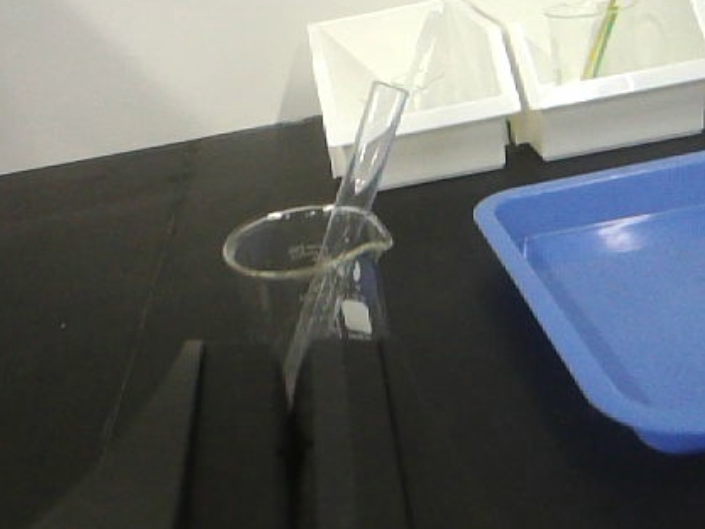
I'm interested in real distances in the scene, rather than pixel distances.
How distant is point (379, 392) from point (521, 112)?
60.0cm

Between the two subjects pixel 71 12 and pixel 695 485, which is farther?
pixel 71 12

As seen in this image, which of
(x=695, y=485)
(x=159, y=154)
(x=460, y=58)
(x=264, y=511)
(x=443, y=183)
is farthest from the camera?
(x=159, y=154)

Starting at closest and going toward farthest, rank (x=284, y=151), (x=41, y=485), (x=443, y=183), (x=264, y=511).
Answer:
(x=264, y=511)
(x=41, y=485)
(x=443, y=183)
(x=284, y=151)

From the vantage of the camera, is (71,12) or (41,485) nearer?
(41,485)

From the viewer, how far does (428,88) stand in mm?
824

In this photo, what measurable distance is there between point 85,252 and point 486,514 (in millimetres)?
635

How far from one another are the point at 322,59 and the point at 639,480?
425 mm

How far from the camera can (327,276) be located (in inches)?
14.69

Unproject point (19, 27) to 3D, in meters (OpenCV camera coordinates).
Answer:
(-0.359, -0.254, 0.853)

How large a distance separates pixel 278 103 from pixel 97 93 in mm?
202

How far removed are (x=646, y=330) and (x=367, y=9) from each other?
0.54m

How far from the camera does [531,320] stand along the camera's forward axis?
476 millimetres

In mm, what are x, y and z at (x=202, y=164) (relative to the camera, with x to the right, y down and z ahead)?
(-153, -101, 827)

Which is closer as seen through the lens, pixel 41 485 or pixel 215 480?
pixel 215 480

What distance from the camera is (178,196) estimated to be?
0.76 metres

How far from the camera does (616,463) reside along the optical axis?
36.8 centimetres

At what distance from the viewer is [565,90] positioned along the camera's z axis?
25.05 inches

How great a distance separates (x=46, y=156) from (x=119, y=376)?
50.8cm

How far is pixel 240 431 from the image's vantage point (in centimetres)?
9.4

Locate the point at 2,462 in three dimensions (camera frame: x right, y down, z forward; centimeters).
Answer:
(-18.4, 10.4, 43.6)

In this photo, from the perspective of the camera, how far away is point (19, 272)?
2.155 ft

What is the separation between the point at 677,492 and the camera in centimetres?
34.9
